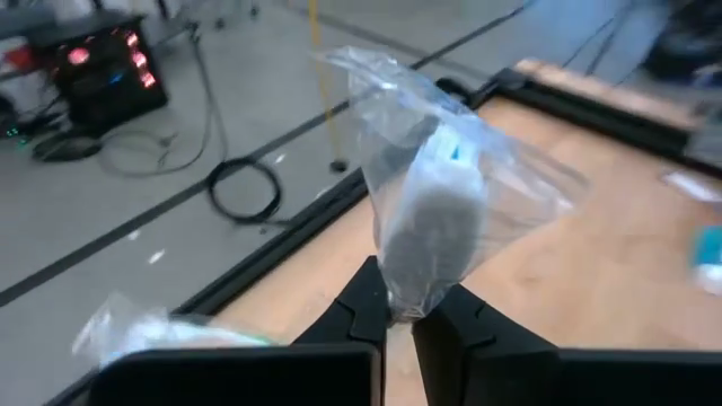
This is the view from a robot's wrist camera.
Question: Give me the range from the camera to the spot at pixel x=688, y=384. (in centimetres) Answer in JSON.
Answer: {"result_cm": 3.6}

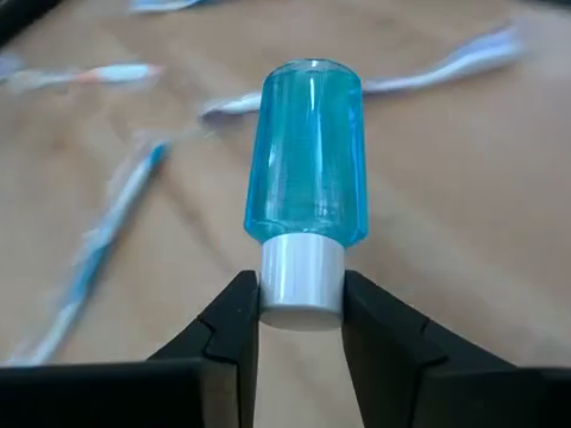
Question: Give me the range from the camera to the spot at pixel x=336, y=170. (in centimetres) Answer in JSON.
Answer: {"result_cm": 10.6}

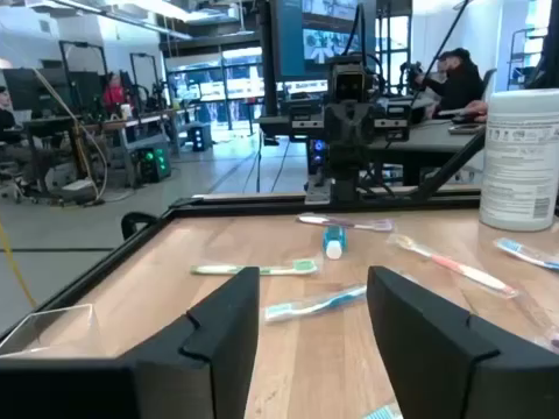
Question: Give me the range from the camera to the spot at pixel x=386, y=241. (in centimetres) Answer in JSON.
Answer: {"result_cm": 59.8}

